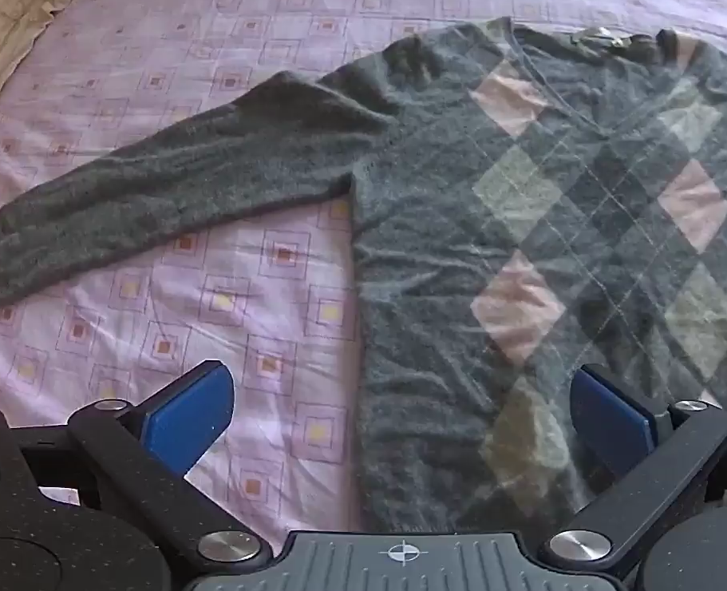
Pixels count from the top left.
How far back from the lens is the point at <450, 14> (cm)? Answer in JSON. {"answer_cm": 54.6}
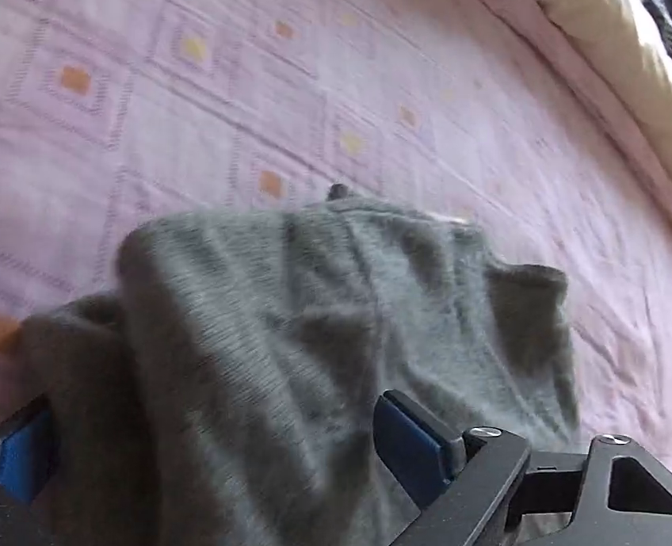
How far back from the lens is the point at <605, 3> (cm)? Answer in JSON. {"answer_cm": 52.9}
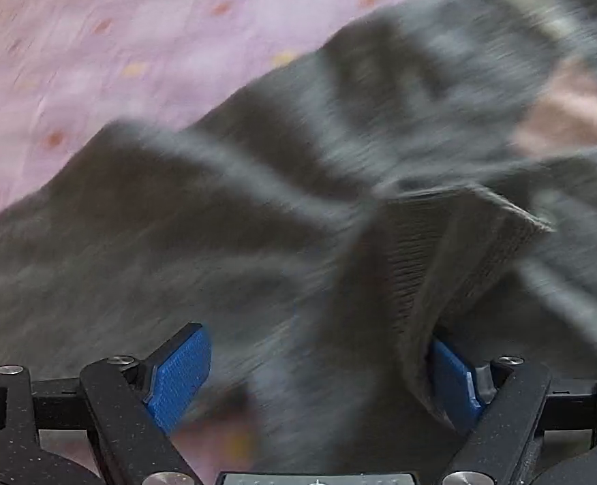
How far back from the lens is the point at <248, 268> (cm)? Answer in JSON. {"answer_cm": 18.5}
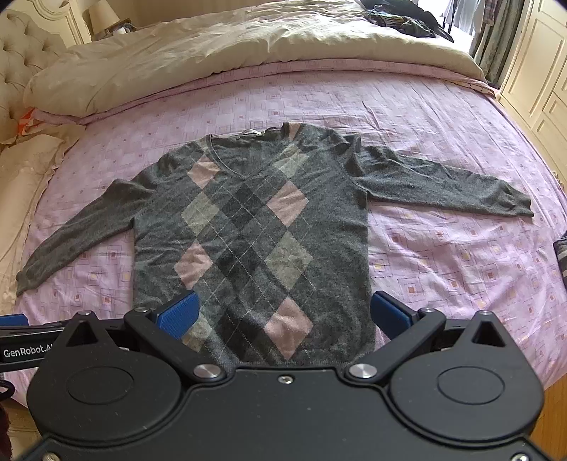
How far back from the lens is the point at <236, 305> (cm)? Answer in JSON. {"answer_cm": 35.1}
